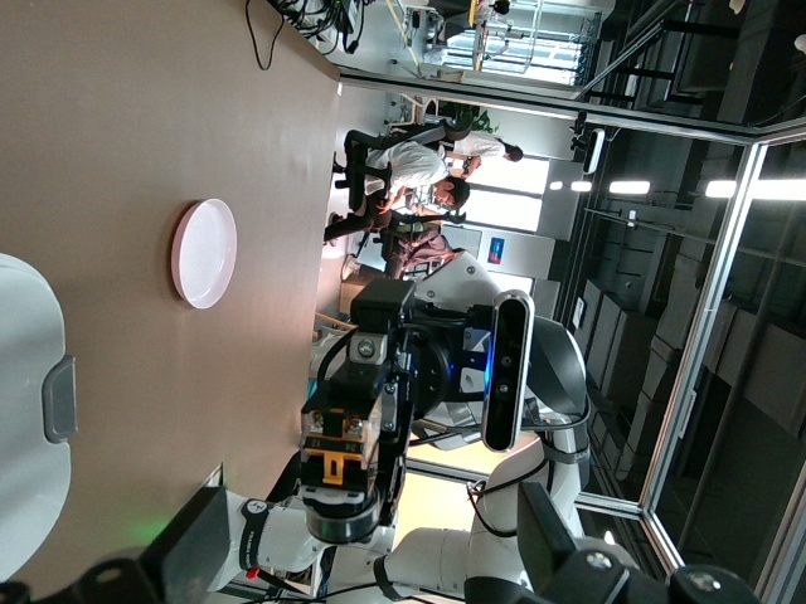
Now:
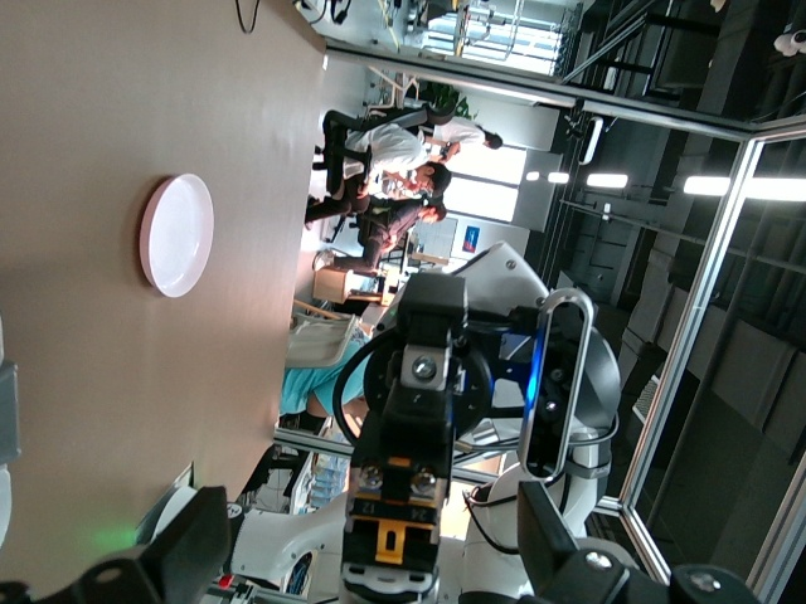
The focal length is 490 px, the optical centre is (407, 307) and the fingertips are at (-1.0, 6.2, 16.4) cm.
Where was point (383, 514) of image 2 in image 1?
[326, 447]
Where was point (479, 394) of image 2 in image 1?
[437, 378]
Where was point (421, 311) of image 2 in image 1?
[367, 306]
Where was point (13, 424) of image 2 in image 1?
[72, 406]
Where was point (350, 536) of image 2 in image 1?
[305, 465]
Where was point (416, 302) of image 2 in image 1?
[363, 300]
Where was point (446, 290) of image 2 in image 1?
[389, 289]
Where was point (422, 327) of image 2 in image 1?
[368, 319]
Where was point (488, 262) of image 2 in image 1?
[451, 268]
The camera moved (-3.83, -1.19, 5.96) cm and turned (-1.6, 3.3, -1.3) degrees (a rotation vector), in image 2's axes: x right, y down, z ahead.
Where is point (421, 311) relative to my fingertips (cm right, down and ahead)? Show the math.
In image 1: (367, 306)
Lens distortion: small
Without the rotation = (367, 306) rotated by (1.6, -3.3, 1.3) degrees = (339, 291)
Parallax in x = 339 - 421 = -82 px
Pixels from centre = 339 - 407 = -68 px
Depth = (focal length * move right - pixels from centre * move ahead) / parallax = (490 * (-3.83) - (-68) * 5.96) / (-82) = (-1876.7 - (-405.28)) / (-82) = -1471.42 / (-82) = 17.9 cm
Right of the camera = (x - centre x) * depth / focal length = (421 - 407) * 17.9 / 490 = 0.5 cm
Down from the camera = (y - centre y) * depth / focal length = (311 - 307) * 17.9 / 490 = 0.1 cm
From the fingertips = (right, down, depth) - fingertips = (0.5, 0.1, 17.9) - (-1.0, 6.2, 16.4) = (1.5, -6.1, 1.5) cm
Between the fingers? no
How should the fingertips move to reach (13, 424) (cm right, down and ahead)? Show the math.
In image 1: (72, 406)
Lens distortion: small
Without the rotation = (72, 406) rotated by (1.6, -3.3, 1.3) degrees = (29, 388)
Parallax in y = 388 - 424 = -36 px
Pixels from centre = 388 - 307 = 81 px
Depth = (focal length * move down - pixels from centre * move ahead) / parallax = (490 * (-1.19) - 81 * 5.96) / (-36) = (-583.1 - 482.76) / (-36) = -1065.86 / (-36) = 29.6 cm
Right of the camera: about -24.1 cm
Down from the camera: about 7.2 cm
From the fingertips = (right, down, depth) - fingertips = (-24.1, 7.2, 29.6) - (-1.0, 6.2, 16.4) = (-23.1, 1.0, 13.2) cm
Between the fingers? no
